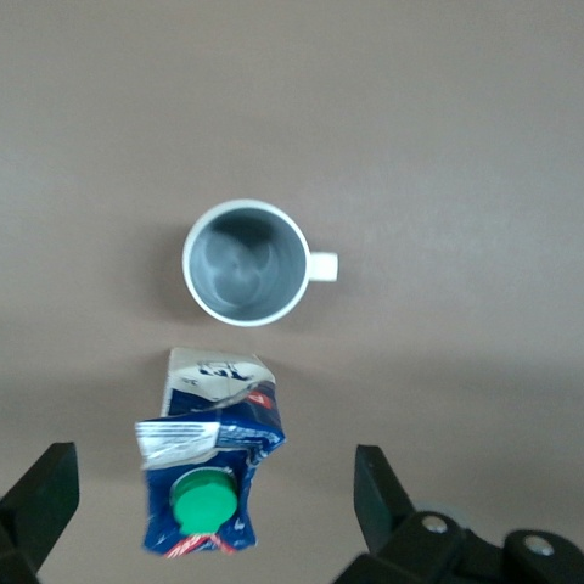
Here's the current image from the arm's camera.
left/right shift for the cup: right 1 centimetre
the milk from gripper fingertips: 5 centimetres
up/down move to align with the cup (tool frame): up 7 centimetres
